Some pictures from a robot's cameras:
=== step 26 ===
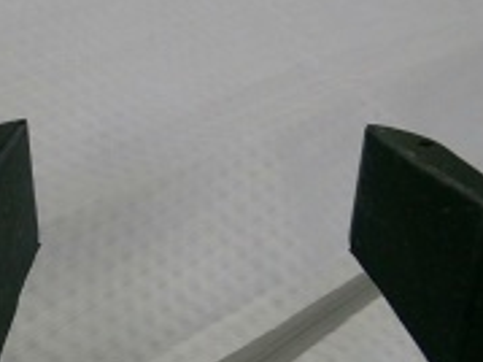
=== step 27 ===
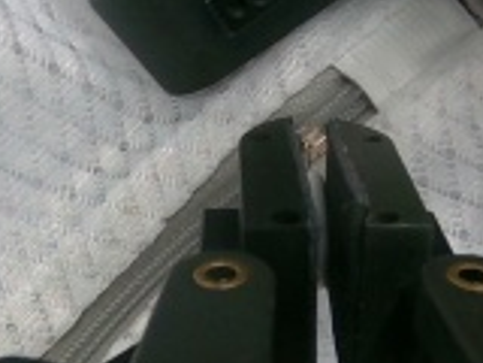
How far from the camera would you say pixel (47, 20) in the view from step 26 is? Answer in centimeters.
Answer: 21.2cm
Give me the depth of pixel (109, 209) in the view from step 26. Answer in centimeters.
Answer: 18.7cm
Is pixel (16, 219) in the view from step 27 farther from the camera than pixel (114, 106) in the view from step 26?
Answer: no
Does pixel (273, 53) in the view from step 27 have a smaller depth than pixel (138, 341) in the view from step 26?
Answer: yes
